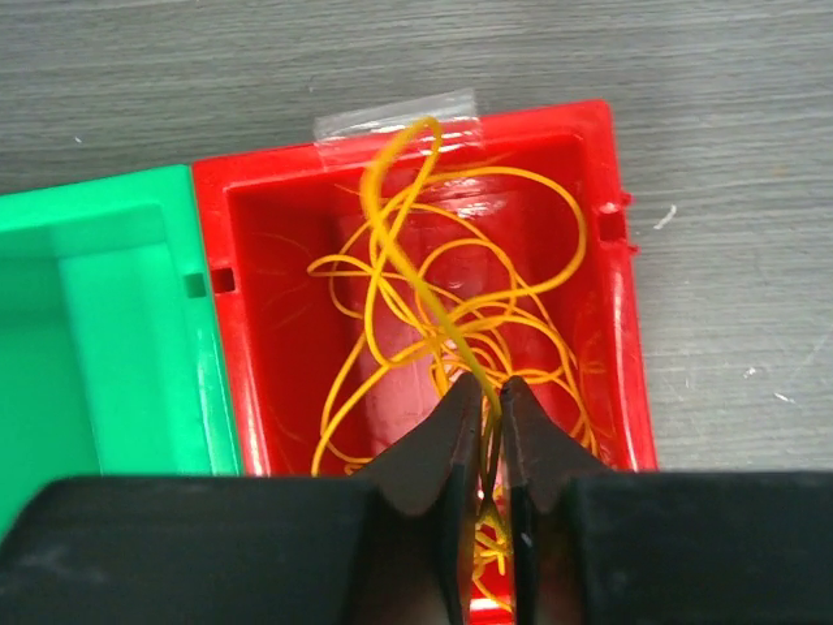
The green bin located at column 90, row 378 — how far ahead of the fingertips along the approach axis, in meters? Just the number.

0.055

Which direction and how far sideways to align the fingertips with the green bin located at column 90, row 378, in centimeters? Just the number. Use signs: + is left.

17.5

